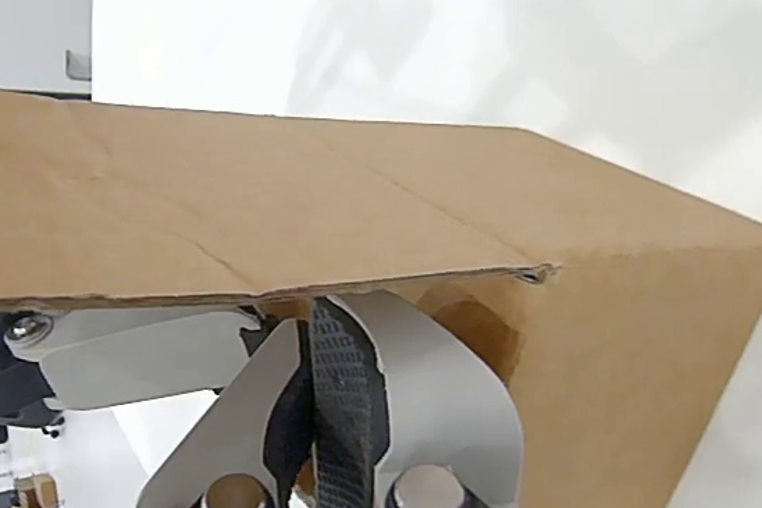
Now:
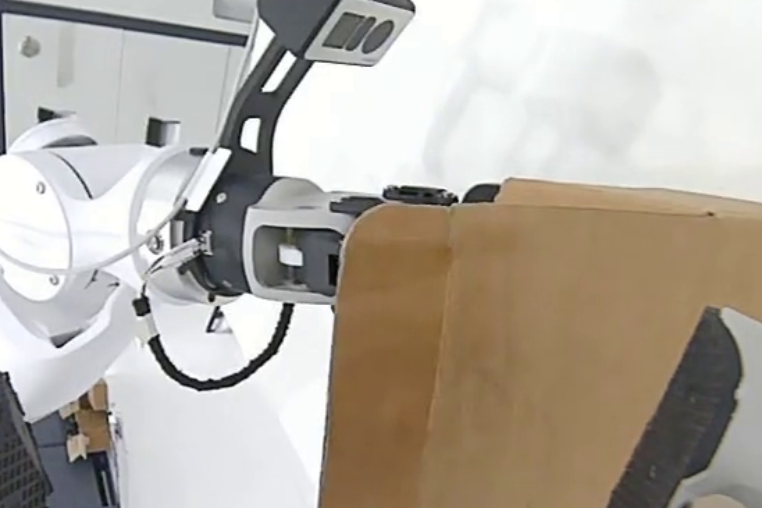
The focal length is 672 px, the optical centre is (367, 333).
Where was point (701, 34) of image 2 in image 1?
out of view
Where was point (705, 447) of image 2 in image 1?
on the gripper
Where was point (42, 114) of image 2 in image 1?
out of view
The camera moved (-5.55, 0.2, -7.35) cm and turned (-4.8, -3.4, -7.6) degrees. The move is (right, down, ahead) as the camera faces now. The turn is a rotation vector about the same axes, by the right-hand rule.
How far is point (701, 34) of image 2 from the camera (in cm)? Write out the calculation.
In image 1: out of view, so can't triangulate
Depth: about 23.9 cm
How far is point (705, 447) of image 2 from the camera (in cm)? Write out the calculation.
In image 1: it moves with the camera, so can't triangulate
Depth: about 8.6 cm
